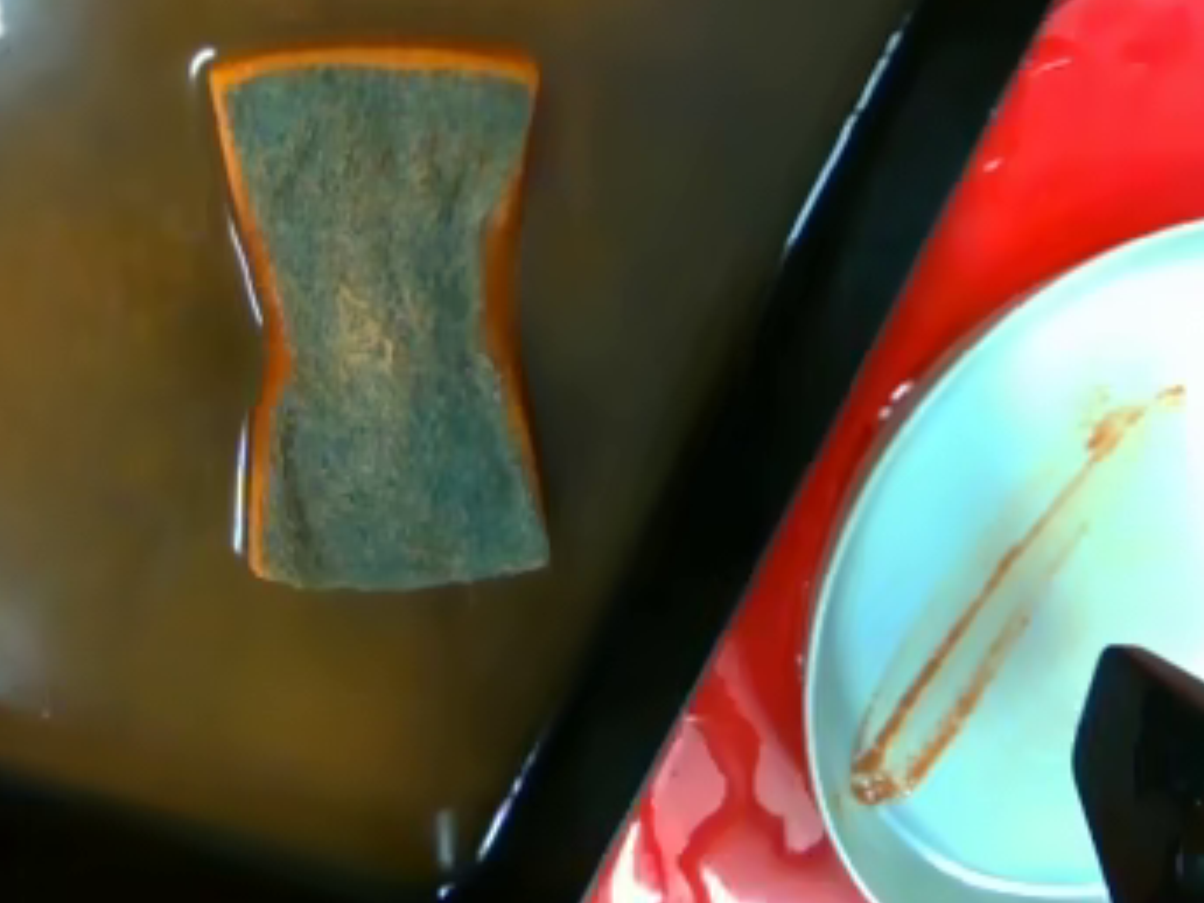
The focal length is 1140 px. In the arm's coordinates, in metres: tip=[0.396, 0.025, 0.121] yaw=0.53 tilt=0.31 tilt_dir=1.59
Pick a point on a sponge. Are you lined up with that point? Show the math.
Sponge: pixel (393, 309)
Going straight down, the gripper lands at: (419, 388)
Gap right in the picture ≈ -0.004 m
Gap up in the picture ≈ 0.015 m
Picture right, in the arm's axes = (cos(yaw), sin(yaw)) = (cos(0.53), sin(0.53)) = (0.863, 0.506)
Picture up, in the arm's axes = (-sin(yaw), cos(yaw)) = (-0.506, 0.863)
Move = gap right × picture right + gap up × picture up = -0.004 × (0.863, 0.506) + 0.015 × (-0.506, 0.863) = (-0.011, 0.011) m
Target = tip + move = (0.396, 0.025) + (-0.011, 0.011) = (0.385, 0.036) m
Length of the move = √((-0.011)² + 0.011²) = 0.016 m
Lined up (within 0.02 m)? 0.016 < 0.02, so yes
